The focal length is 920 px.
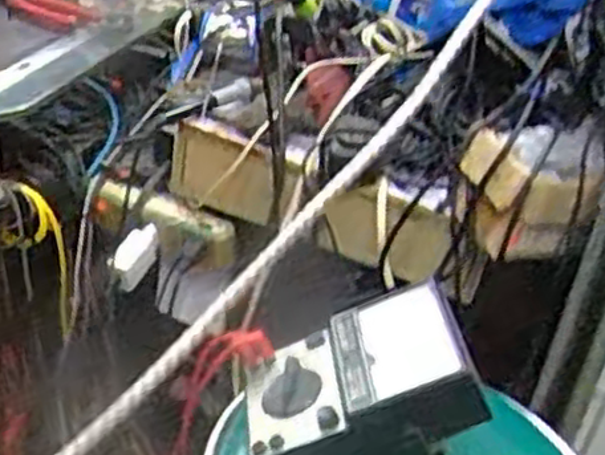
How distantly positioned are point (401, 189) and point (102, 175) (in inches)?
13.99

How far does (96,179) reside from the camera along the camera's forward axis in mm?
1035

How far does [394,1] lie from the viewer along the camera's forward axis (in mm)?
1014

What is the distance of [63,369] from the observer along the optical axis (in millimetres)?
1079

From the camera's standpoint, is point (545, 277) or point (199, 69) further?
point (199, 69)

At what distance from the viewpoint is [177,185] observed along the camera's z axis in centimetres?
97.9

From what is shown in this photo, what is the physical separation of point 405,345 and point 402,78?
34.9 cm

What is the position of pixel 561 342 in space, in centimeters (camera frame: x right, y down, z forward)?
(22.7, 10.1, 82.4)

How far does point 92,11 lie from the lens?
3.378ft

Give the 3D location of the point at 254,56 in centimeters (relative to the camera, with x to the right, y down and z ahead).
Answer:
(-5.2, -18.4, 97.4)

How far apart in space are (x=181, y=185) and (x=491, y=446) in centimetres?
42.8

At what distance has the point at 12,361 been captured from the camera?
40.72 inches

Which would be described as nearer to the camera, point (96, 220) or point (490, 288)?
point (490, 288)

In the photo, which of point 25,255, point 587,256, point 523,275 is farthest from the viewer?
point 25,255

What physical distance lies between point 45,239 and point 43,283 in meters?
0.059

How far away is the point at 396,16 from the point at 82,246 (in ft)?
1.409

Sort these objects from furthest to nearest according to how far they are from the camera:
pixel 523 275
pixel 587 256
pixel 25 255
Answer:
pixel 25 255 → pixel 523 275 → pixel 587 256

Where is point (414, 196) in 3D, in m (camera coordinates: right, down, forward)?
(0.105, -0.029, 0.871)

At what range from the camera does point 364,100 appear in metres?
0.914

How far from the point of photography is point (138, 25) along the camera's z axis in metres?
1.028

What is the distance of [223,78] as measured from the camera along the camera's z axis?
95.3 centimetres

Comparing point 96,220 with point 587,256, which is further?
point 96,220

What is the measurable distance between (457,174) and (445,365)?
0.837ft
